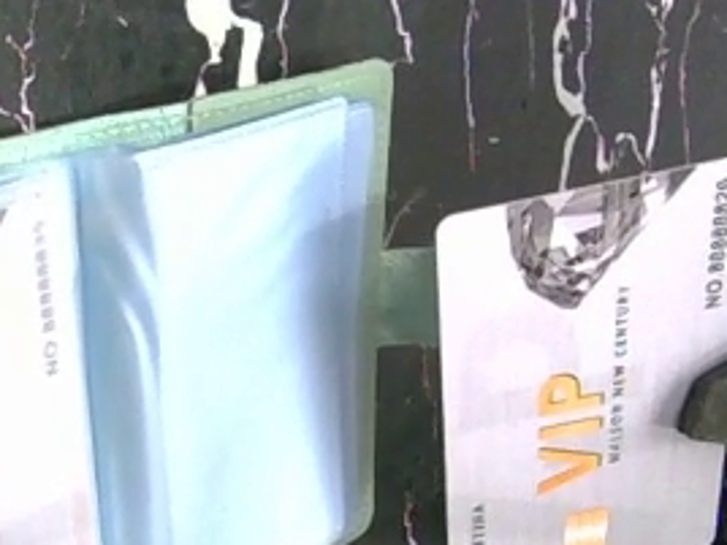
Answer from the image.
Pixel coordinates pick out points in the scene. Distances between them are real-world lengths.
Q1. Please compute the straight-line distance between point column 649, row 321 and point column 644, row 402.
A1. About 0.7 in.

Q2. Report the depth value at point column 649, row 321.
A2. About 9.0 in.

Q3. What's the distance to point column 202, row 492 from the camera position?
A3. About 8.4 in.

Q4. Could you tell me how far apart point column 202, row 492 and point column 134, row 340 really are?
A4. About 1.5 in.

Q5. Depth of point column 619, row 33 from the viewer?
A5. About 13.7 in.

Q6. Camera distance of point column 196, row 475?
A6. About 8.4 in.

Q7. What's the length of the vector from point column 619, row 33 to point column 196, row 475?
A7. About 7.6 in.

